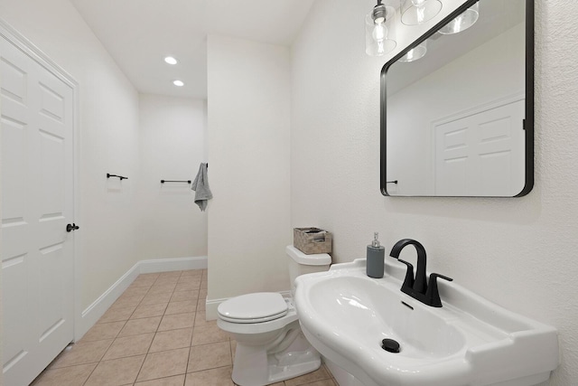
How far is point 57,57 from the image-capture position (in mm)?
1696

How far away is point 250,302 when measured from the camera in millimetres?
1553

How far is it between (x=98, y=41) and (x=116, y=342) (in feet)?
8.88

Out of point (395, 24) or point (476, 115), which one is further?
point (395, 24)

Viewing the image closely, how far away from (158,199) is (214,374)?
2691 millimetres

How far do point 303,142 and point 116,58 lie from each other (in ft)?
7.56

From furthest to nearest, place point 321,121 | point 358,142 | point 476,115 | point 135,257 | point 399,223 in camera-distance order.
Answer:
point 135,257, point 321,121, point 358,142, point 399,223, point 476,115

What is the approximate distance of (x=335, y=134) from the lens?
1624 millimetres

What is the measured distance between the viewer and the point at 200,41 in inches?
92.0

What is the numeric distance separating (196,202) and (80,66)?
144 cm

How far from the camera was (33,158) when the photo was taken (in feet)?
4.80

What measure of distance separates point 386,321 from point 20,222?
1996mm

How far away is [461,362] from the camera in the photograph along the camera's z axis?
53 centimetres

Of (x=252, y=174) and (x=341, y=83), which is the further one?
(x=252, y=174)

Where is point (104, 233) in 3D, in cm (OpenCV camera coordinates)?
(-183, 40, 237)

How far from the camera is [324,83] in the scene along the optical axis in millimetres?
1768

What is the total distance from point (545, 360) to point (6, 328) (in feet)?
7.37

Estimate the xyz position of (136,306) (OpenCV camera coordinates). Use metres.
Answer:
(-1.56, 1.17, 2.46)

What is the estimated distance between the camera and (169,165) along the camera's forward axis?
357 centimetres

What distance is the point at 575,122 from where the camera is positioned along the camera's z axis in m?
0.57

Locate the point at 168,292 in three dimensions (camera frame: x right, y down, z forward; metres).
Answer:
(-1.41, 1.16, 2.80)

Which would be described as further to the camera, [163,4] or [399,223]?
[163,4]

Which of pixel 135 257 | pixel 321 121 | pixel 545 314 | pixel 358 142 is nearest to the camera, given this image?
pixel 545 314
